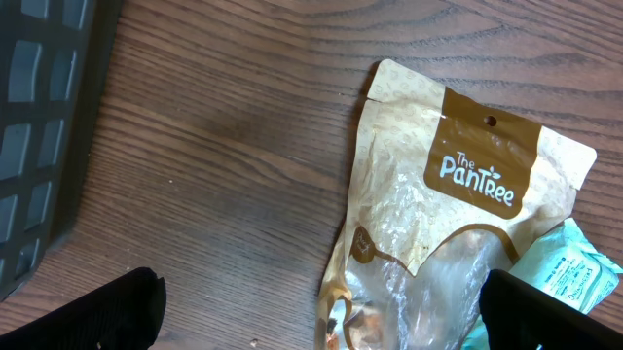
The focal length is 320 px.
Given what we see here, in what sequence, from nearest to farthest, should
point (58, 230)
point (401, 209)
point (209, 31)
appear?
1. point (401, 209)
2. point (209, 31)
3. point (58, 230)

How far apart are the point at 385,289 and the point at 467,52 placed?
0.504 feet

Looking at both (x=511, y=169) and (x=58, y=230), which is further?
(x=58, y=230)

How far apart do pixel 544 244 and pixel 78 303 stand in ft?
0.706

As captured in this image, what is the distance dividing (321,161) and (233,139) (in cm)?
6.1

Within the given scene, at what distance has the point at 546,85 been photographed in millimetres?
196

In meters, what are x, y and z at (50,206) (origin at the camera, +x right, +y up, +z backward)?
(-0.151, -0.018, -0.180)

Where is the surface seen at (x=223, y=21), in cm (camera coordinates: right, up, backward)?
(-5.6, 9.7, -19.7)

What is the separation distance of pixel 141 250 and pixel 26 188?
93mm

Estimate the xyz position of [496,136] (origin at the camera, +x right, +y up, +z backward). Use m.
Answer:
(0.111, 0.024, -0.189)

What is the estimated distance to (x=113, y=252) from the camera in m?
0.235

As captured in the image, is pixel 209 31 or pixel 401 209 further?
pixel 209 31

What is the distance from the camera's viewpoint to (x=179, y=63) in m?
0.203

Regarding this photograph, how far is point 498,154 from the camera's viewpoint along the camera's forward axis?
0.616 feet

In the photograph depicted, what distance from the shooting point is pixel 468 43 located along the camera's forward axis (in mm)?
193

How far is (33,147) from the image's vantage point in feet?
0.503

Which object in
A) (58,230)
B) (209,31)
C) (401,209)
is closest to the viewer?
(401,209)

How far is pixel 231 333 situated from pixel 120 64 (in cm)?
21.0

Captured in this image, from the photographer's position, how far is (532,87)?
19.7 centimetres

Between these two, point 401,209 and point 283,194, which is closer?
point 401,209

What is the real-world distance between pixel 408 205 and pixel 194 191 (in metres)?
0.144

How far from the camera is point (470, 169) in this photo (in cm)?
18.3

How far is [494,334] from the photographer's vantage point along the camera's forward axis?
0.087 metres
